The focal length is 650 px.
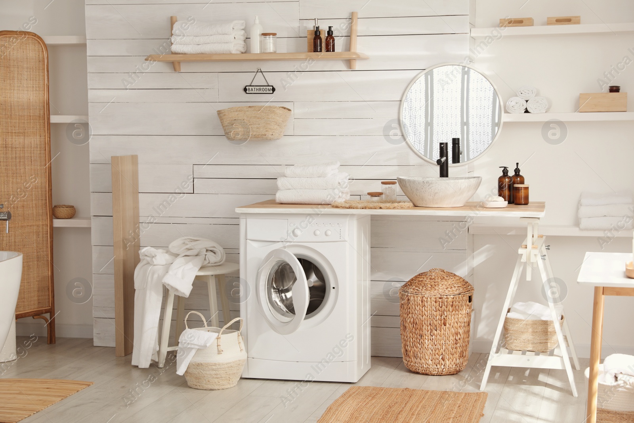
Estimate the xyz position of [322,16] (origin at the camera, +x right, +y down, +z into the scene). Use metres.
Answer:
(0.03, -1.09, 3.61)

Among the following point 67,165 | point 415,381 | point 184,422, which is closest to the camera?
point 184,422

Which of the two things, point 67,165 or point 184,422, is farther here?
point 67,165

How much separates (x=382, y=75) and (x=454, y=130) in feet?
1.64

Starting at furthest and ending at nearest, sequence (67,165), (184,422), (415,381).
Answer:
(67,165), (415,381), (184,422)

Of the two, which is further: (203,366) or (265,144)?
(265,144)

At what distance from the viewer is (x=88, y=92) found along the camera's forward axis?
3.89 metres

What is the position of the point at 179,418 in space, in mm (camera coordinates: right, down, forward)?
(-590, 884, 2771)

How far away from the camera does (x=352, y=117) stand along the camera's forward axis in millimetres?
3615

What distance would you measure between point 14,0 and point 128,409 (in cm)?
278

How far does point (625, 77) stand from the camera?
3533 millimetres

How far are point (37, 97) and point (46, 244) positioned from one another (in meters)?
0.89

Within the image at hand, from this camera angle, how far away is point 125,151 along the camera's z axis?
152 inches

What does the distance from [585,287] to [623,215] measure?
45cm

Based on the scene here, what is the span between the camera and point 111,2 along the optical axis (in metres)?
3.81

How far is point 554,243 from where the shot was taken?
144 inches

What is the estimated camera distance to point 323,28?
11.9 ft

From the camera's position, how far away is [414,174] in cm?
359

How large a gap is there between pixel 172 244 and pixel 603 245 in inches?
93.4

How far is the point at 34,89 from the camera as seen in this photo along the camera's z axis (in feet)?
12.7

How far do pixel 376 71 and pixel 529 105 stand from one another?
2.82ft

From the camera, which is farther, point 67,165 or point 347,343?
point 67,165

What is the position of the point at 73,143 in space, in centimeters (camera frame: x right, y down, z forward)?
(-157, -44, 416)
